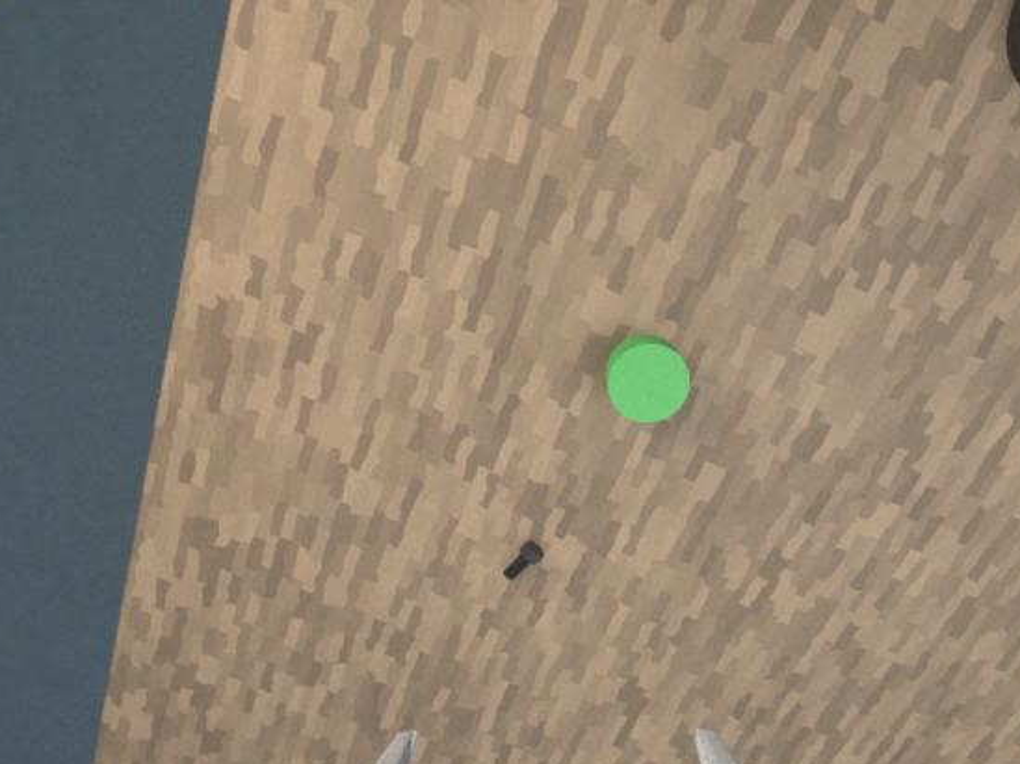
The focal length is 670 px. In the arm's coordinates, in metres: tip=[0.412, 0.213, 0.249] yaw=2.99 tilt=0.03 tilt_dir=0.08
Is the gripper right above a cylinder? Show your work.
Cylinder: at (647, 378)
Going straight down, the gripper lands at: (568, 371)
Error right in the image ≈ 0.050 m
Error up in the image ≈ 0.004 m
Image right, in the arm's axes = (cos(yaw), sin(yaw)) = (cos(2.99), sin(2.99)) = (-0.989, 0.151)
Image up, in the arm's axes = (-sin(yaw), cos(yaw)) = (-0.151, -0.989)
Move = error right · image right + error up · image up = 0.050 · (-0.989, 0.151) + 0.004 · (-0.151, -0.989) = (-0.050, 0.004) m
Target = tip + move = (0.412, 0.213) + (-0.050, 0.004) = (0.362, 0.217) m
Length of the move = √((-0.050)² + 0.004²) = 0.050 m
Lined up (within 0.02 m)? 0.050 ≥ 0.02, so no
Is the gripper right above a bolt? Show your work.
Bolt: at (524, 560)
Going straight down, the gripper lands at: (568, 371)
Error right in the image ≈ -0.031 m
Error up in the image ≈ -0.139 m
Image right, in the arm's axes = (cos(yaw), sin(yaw)) = (cos(2.99), sin(2.99)) = (-0.989, 0.151)
Image up, in the arm's axes = (-sin(yaw), cos(yaw)) = (-0.151, -0.989)
Move = error right · image right + error up · image up = -0.031 · (-0.989, 0.151) + (-0.139) · (-0.151, -0.989) = (0.052, 0.133) m
Target = tip + move = (0.412, 0.213) + (0.052, 0.133) = (0.464, 0.346) m
Length of the move = √(0.052² + 0.133²) = 0.143 m
Lined up (within 0.02 m)? 0.143 ≥ 0.02, so no
